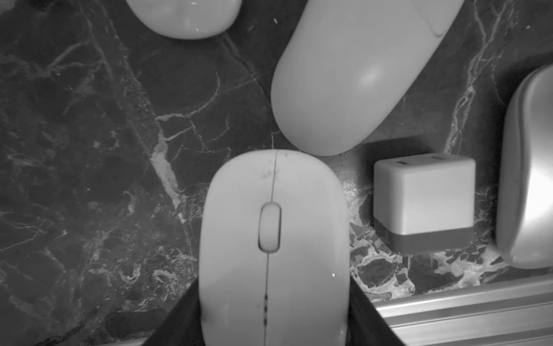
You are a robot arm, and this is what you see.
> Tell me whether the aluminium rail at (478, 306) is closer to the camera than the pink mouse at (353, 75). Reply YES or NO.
NO
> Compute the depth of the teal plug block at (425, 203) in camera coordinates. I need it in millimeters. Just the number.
94
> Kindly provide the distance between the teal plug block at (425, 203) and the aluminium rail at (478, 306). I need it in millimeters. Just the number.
115
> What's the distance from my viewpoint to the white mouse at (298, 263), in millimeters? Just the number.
67
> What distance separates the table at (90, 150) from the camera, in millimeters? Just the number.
118
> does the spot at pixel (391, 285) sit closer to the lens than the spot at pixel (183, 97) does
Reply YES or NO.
NO
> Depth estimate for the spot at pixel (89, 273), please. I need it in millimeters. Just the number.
138
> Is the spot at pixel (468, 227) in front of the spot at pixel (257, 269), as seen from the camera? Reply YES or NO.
NO
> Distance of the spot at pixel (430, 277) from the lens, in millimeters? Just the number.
135
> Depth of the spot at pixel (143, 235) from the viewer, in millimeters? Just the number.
130
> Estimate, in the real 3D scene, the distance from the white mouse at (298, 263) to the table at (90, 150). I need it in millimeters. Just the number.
137
